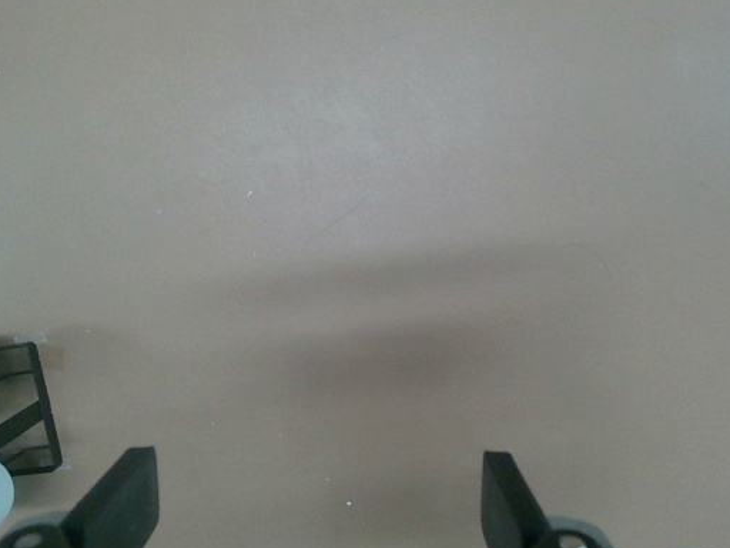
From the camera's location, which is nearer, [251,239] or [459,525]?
[251,239]

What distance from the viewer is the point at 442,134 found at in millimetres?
510

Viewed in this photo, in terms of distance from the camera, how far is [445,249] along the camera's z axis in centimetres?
52.6

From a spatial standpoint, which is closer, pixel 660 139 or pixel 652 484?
pixel 660 139

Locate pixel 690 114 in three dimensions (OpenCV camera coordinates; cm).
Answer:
(30.4, -14.8, 50.9)

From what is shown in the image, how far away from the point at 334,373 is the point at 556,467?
24.5cm

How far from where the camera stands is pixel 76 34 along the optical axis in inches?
19.41

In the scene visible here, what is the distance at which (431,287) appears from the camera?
53.2 centimetres

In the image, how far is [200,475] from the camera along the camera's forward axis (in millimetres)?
559

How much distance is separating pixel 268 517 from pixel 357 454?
0.114 metres

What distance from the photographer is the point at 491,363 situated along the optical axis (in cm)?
54.4

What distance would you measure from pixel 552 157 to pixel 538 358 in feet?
0.637

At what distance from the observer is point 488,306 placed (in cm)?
53.5

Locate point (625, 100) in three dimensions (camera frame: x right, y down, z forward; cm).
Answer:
(24.1, -16.1, 50.6)

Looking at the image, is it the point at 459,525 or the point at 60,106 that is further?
the point at 459,525

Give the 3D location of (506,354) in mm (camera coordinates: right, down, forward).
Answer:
(139, 79, 542)

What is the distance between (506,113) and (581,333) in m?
0.223

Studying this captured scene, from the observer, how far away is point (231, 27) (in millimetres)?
494

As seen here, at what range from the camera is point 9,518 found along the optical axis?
0.564 meters

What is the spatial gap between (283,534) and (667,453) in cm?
40.0

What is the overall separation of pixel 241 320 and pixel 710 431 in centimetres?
48.1
